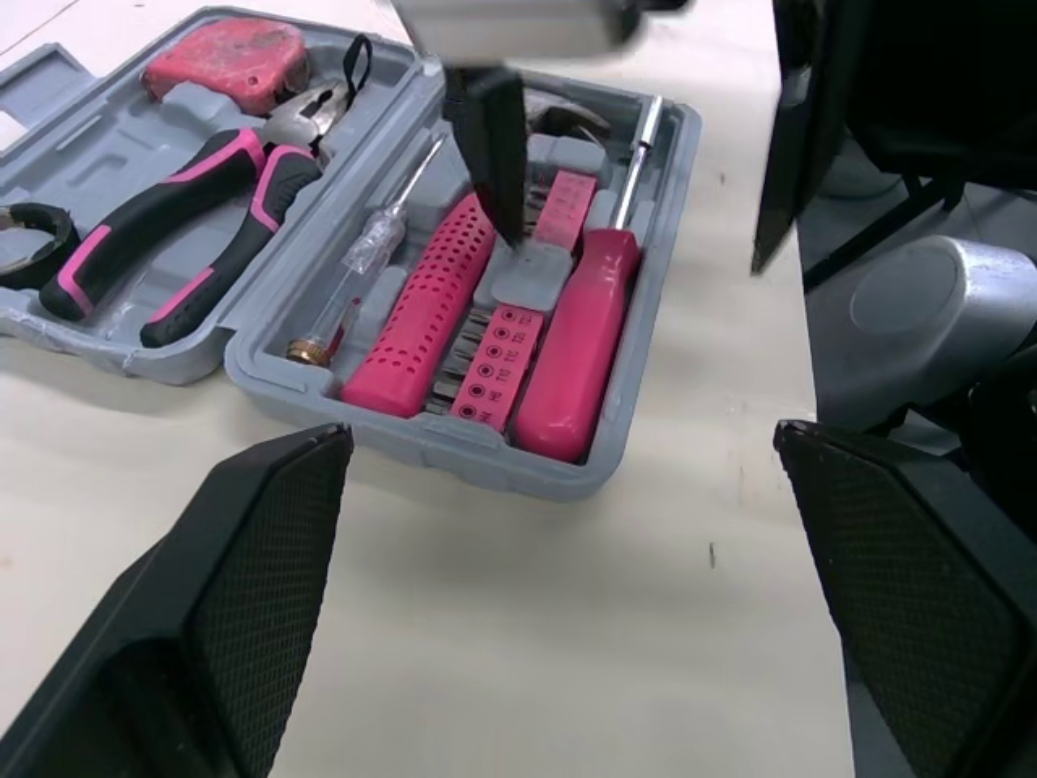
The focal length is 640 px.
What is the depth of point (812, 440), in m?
0.092
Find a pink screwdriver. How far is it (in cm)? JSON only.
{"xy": [574, 342], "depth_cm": 19.5}
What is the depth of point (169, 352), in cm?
18.2
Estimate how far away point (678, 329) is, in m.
0.228
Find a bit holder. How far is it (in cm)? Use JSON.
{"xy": [514, 333], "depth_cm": 19.9}
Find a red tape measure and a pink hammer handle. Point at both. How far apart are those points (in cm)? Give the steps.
Red tape measure: pixel (227, 64), depth: about 27.3 cm
Pink hammer handle: pixel (428, 299), depth: about 20.1 cm
Gap in the image plane: about 15.0 cm
Depth gap = 27.3 - 20.1 = 7.2 cm
Distance = sqrt(gap in the image plane^2 + depth gap^2) = sqrt(15.0^2 + 7.2^2) = 16.6 cm
